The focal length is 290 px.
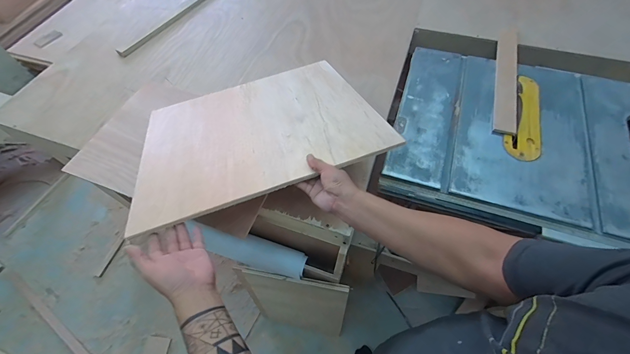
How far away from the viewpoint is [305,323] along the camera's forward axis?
1252 mm

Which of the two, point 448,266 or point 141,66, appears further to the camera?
point 141,66

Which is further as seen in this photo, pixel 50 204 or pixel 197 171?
pixel 50 204

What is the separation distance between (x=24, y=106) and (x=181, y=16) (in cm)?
61.8

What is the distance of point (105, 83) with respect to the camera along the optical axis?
1.004 m

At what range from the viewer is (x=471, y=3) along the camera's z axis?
127.7 cm

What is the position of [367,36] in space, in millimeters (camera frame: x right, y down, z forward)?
(205, -548, 1138)

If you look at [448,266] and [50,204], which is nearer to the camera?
[448,266]

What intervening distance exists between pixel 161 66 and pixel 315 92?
58.7 centimetres

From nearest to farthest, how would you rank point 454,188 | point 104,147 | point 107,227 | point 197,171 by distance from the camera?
point 197,171 < point 454,188 < point 104,147 < point 107,227

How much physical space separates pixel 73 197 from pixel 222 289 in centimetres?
110.9

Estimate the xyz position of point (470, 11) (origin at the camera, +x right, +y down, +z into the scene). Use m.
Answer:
(0.687, -0.731, 1.285)

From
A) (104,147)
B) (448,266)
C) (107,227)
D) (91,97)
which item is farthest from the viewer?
(107,227)

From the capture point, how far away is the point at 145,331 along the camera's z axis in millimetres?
1408

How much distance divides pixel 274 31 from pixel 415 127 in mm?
665

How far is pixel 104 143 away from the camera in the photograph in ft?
2.772

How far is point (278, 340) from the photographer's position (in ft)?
4.340

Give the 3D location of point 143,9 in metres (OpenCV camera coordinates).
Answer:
(-0.703, -0.688, 1.194)

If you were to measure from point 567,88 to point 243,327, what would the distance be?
1.587m

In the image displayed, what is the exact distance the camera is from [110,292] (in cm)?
146.5

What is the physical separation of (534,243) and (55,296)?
1.988m

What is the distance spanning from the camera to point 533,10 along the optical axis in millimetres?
1213

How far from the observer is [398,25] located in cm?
114.0
